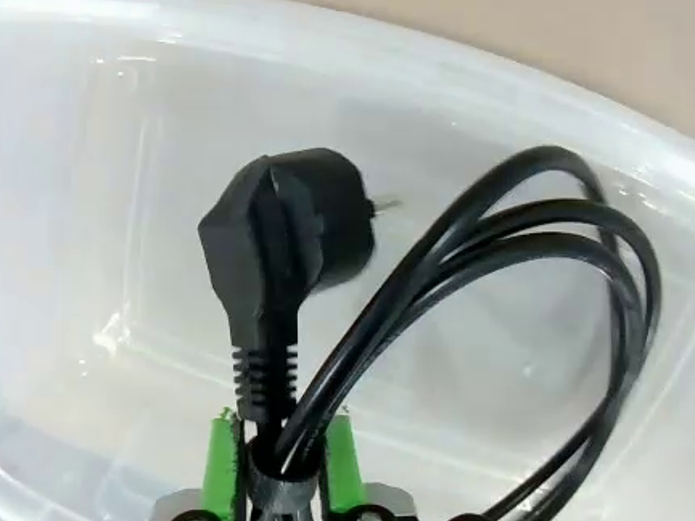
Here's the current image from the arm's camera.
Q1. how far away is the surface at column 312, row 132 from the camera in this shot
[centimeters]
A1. about 21.5 cm

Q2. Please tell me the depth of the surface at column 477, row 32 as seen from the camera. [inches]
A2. about 7.7 in

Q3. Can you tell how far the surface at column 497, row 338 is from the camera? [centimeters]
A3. about 23.4 cm

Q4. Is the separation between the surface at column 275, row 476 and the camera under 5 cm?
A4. no

